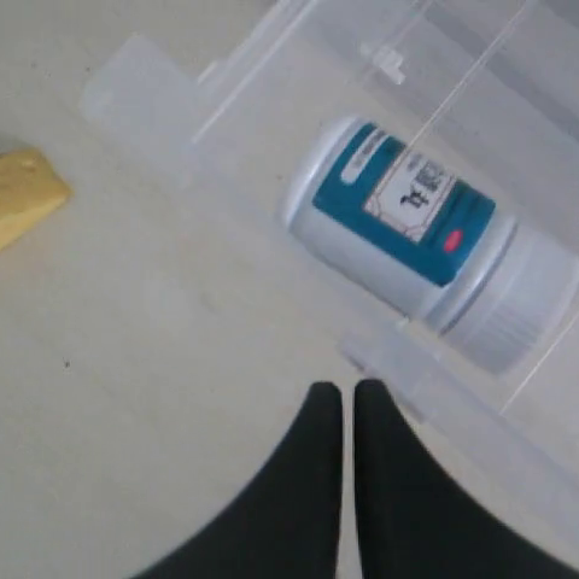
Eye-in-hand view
Which sideways nudge to the bottle @ column 372, row 208 is the risky one with the yellow sponge nearby, right or left from the camera's view? Left
Which side of the bottle @ column 372, row 208, right or left in the camera view, faces away from the yellow sponge? Right
